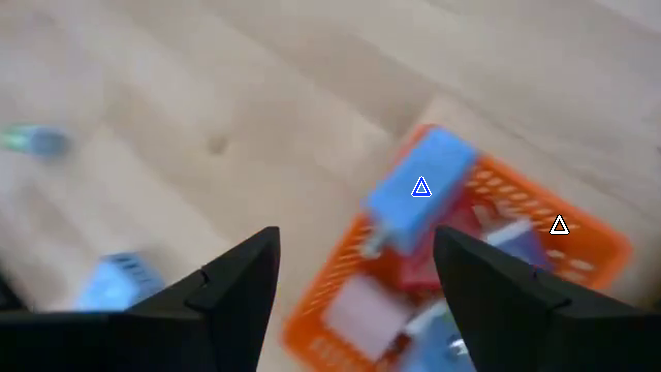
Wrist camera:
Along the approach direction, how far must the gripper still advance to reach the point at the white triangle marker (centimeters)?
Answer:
6.2 centimeters
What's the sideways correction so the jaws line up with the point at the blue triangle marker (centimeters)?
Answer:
3.3 centimeters right
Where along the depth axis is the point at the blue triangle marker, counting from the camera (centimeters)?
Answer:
16.1 centimeters
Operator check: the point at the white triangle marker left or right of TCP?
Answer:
Right
